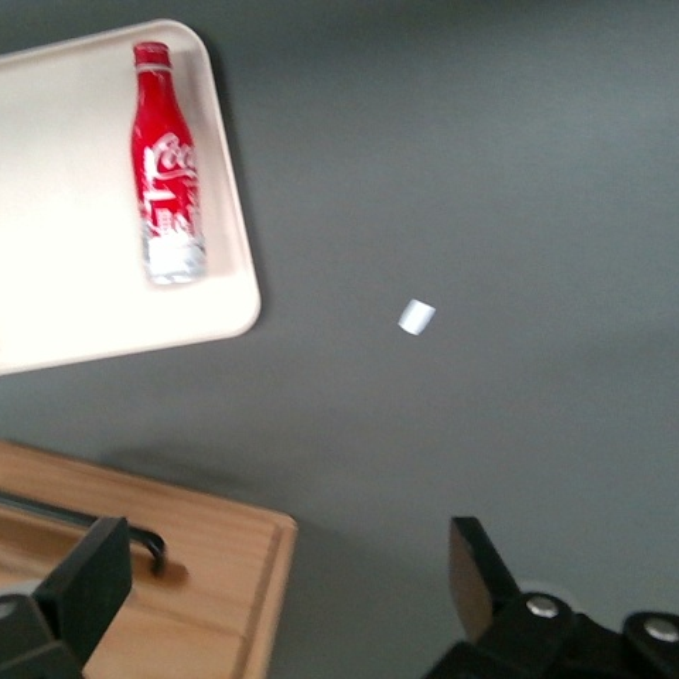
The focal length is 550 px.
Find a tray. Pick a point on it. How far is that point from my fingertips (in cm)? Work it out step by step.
Where the fingertips would meet: pixel (283, 527), depth ≈ 15.5 cm
Tray: pixel (30, 228), depth ≈ 51.0 cm
Forward = object depth - fingertip depth = 51.0 - 15.5 = 35.5 cm
Right of the fingertips ≈ -26.1 cm
Down from the fingertips ≈ -15.9 cm
Straight-line distance = sqrt(forward^2 + right^2 + down^2) = sqrt(35.5^2 + (-26.1)^2 + (-15.9)^2) = 46.8 cm
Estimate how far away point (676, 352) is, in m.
0.492
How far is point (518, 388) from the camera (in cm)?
51.1
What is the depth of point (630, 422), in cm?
51.1
